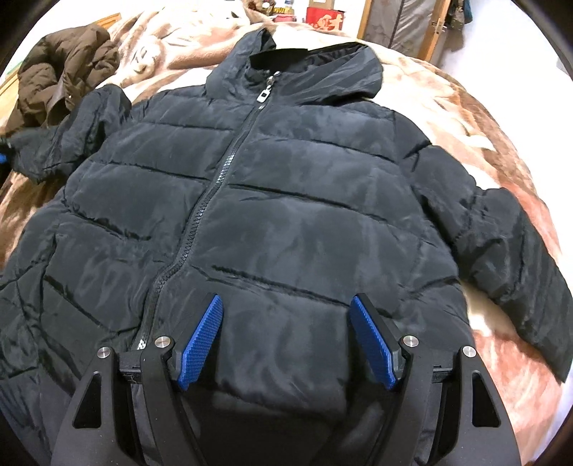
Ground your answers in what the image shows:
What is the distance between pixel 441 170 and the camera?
0.649 ft

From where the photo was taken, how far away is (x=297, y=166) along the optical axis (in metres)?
0.193

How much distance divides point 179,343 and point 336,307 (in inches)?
3.73

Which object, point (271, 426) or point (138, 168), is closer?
point (271, 426)

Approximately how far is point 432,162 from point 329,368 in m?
0.241

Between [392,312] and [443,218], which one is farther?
[443,218]

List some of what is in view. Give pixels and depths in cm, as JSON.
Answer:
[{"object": "black jacket", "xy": [250, 214], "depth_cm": 16.7}]

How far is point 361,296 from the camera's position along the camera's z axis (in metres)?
0.109

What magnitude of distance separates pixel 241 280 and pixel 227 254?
23mm

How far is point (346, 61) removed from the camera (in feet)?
0.790

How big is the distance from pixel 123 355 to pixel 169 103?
32.0 cm

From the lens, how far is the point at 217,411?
3.66 inches

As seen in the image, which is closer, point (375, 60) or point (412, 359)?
point (412, 359)

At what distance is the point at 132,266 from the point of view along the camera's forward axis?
141 millimetres

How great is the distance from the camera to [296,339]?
4.71 inches

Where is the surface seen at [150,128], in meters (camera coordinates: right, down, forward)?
(-0.172, -0.142, 0.215)

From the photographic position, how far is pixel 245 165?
0.640ft

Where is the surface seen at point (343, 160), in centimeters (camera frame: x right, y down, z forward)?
(5.6, -7.7, 19.8)
